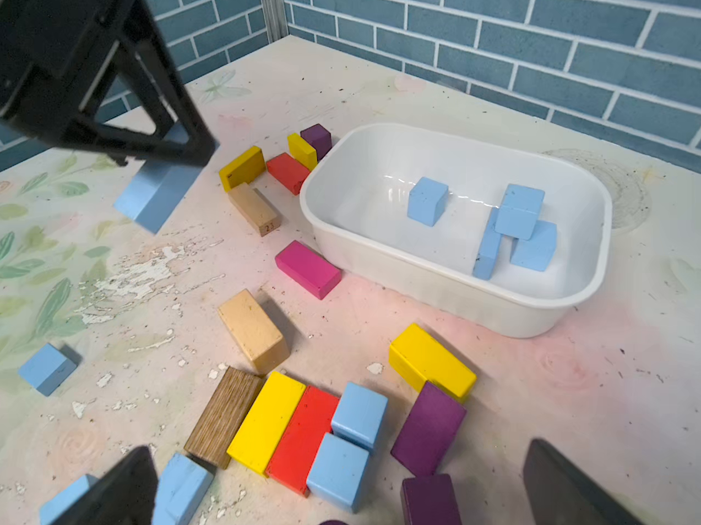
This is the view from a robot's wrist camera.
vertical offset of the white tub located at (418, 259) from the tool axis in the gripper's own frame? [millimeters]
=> 46 down
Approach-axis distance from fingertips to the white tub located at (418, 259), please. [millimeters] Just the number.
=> 185
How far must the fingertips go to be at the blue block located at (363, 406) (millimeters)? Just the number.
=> 163
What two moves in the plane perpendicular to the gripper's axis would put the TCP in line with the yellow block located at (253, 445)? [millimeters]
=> 54 to the left and 138 down
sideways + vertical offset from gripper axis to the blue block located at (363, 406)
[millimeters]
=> 21 to the right and 113 down
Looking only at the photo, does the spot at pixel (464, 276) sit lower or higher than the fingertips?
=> higher
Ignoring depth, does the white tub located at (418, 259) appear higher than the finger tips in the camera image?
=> yes
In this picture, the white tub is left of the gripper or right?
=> right
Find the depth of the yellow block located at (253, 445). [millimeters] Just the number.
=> 252
